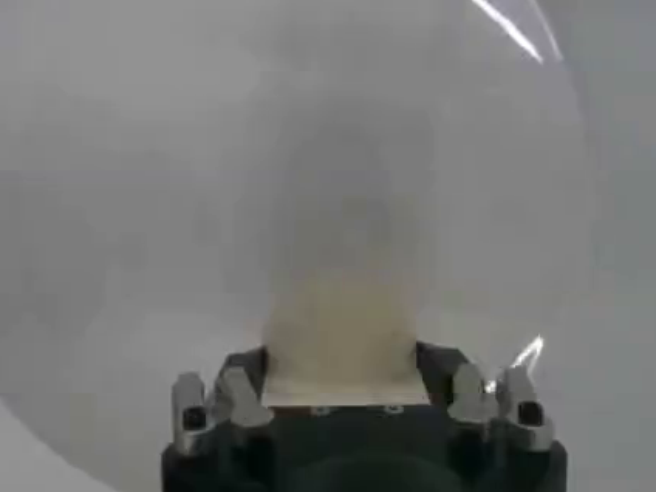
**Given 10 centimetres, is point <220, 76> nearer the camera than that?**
Nope

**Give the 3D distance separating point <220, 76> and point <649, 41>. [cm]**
I get 25 centimetres.

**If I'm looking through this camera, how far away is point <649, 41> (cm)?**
That's 30 centimetres.

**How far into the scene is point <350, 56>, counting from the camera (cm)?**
26 centimetres.

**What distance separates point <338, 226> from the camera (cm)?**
27 centimetres, roughly.

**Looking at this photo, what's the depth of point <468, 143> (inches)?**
That's 11 inches.

